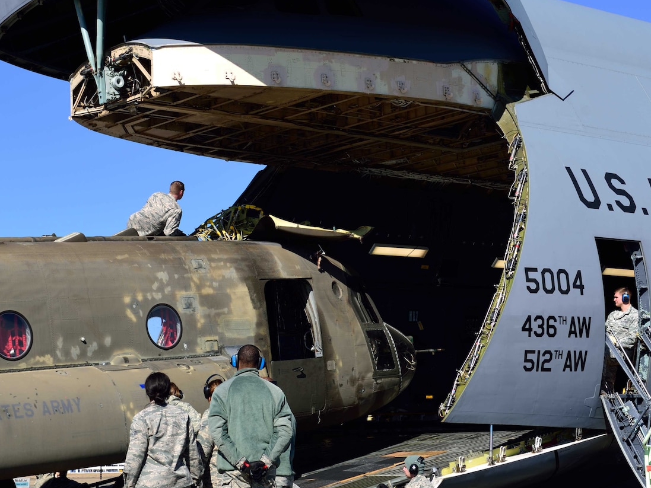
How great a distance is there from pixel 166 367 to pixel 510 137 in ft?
19.2

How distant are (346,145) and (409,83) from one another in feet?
10.7

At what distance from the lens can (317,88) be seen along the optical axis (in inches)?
603

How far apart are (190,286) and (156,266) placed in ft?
1.84

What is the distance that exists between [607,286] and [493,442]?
3.66 meters

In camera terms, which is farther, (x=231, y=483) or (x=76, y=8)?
(x=76, y=8)

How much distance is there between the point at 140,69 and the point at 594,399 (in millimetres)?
7809

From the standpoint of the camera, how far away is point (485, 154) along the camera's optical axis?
19.6 meters

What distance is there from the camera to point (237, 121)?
16816mm

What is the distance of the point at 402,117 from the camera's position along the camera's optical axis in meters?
17.3

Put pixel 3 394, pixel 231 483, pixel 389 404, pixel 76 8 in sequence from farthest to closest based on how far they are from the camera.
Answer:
pixel 389 404 > pixel 76 8 > pixel 3 394 > pixel 231 483

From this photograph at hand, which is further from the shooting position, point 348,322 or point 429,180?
point 429,180

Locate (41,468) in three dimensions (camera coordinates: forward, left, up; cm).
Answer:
(1329, 340, -269)

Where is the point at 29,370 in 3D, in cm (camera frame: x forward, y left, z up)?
(1390, 372, -159)

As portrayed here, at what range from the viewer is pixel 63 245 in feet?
49.9

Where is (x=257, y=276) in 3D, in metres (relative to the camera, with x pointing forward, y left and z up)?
(16.56, 1.00, -0.48)

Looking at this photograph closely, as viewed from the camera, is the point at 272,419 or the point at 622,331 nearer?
the point at 272,419

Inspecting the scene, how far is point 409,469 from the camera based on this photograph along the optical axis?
552 inches

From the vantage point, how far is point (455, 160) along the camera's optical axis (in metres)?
20.1

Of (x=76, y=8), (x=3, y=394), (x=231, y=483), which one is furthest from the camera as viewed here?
(x=76, y=8)

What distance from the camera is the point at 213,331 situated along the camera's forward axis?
15.7 metres

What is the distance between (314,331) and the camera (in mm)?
16858

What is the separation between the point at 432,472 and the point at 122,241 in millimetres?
5422
